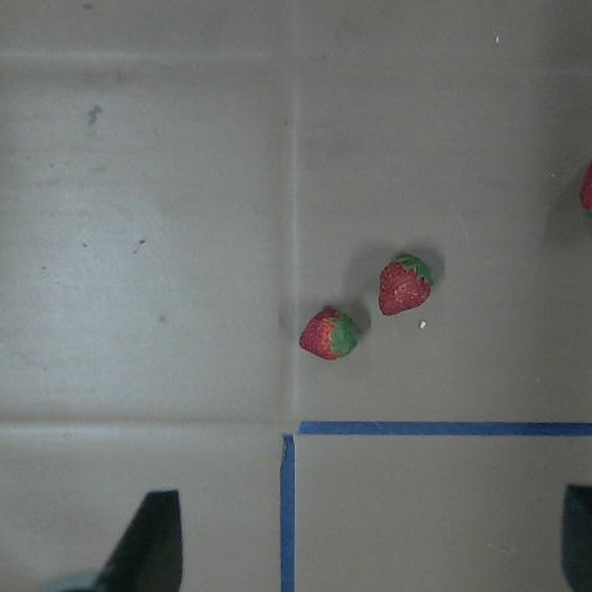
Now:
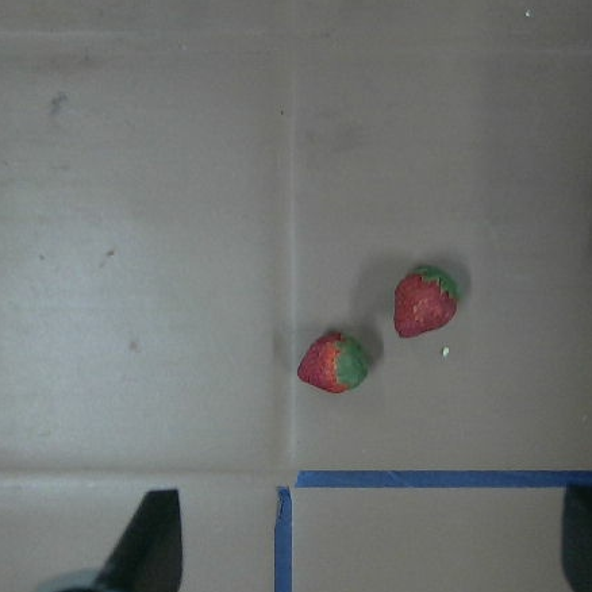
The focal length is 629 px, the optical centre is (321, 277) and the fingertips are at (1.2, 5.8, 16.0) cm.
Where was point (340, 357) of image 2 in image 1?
[334, 330]
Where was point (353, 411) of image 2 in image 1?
[345, 374]
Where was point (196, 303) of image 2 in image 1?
[214, 284]
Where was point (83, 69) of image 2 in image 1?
[115, 85]
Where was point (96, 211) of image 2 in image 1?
[129, 206]
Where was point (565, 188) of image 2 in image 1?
[526, 188]
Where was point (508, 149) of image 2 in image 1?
[479, 155]
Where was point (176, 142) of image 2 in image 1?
[195, 148]
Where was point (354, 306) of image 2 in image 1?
[347, 286]
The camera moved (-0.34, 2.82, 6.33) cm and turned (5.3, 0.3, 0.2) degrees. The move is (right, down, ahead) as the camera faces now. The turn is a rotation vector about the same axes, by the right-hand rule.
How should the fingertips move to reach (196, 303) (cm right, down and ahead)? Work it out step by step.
In image 1: (214, 284)
Lens distortion: small
Without the rotation = (214, 284) rotated by (-5.3, -0.3, -0.2) degrees = (210, 343)
Parallax in y = 343 - 303 = 40 px
Pixels from centre = 343 - 277 = 66 px
Depth = (focal length * move down - pixels from centre * move ahead) / parallax = (629 * 2.82 - 66 * 6.33) / 40 = (1773.78 - 417.78) / 40 = 1356 / 40 = 33.9 cm
Right of the camera = (x - centre x) * depth / focal length = (196 - 321) * 33.9 / 629 = -6.7 cm
Down from the camera = (y - centre y) * depth / focal length = (303 - 277) * 33.9 / 629 = 1.4 cm
Offset = (right, down, depth) - fingertips = (-6.7, 1.4, 33.9) - (1.2, 5.8, 16.0) = (-7.9, -4.4, 17.9) cm
If I closed now, would that point be between the fingertips? no
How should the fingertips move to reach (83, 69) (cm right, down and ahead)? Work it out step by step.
In image 1: (115, 85)
Lens distortion: small
Without the rotation = (115, 85) rotated by (-5.3, -0.3, -0.2) degrees = (116, 147)
Parallax in y = 147 - 69 = 78 px
Pixels from centre = 147 - 277 = -130 px
Depth = (focal length * move down - pixels from centre * move ahead) / parallax = (629 * 2.82 - (-130) * 6.33) / 78 = (1773.78 - (-822.9)) / 78 = 2596.68 / 78 = 33.3 cm
Right of the camera = (x - centre x) * depth / focal length = (83 - 321) * 33.3 / 629 = -12.6 cm
Down from the camera = (y - centre y) * depth / focal length = (69 - 277) * 33.3 / 629 = -11.0 cm
Offset = (right, down, depth) - fingertips = (-12.6, -11.0, 33.3) - (1.2, 5.8, 16.0) = (-13.8, -16.8, 17.3) cm
If I closed now, would that point be between the fingertips? no
